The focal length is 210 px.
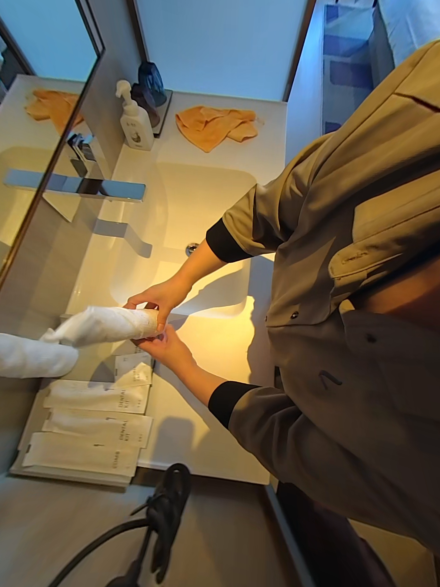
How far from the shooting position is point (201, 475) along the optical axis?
0.458 m

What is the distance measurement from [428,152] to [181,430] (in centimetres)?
57.9

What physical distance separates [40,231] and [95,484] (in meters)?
0.535

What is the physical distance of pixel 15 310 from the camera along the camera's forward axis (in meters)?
0.419

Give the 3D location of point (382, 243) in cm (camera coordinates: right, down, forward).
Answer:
(12.5, -3.9, 16.4)

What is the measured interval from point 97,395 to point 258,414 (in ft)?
1.201

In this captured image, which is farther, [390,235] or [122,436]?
[122,436]

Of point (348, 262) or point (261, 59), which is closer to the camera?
point (348, 262)

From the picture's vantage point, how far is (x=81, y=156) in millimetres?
532

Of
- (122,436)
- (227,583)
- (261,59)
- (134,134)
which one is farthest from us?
(261,59)

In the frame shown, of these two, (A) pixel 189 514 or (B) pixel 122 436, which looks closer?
(A) pixel 189 514

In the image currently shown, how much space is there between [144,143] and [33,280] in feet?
1.802

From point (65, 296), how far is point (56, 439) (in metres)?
0.312

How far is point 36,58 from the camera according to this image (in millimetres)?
945

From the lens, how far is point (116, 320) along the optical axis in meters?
0.324

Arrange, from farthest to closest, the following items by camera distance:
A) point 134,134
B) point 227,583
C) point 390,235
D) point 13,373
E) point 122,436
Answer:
point 134,134
point 122,436
point 13,373
point 227,583
point 390,235

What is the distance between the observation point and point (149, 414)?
48.3 centimetres

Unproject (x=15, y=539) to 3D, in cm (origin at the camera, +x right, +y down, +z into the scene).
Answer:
(-29.1, 35.0, 30.4)

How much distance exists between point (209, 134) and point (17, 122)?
0.653 meters

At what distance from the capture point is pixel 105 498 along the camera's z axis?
1.321 feet

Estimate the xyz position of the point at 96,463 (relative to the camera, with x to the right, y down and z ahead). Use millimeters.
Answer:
(-254, 351, 441)

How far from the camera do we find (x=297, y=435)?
27.8 cm

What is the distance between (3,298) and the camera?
39.4 cm
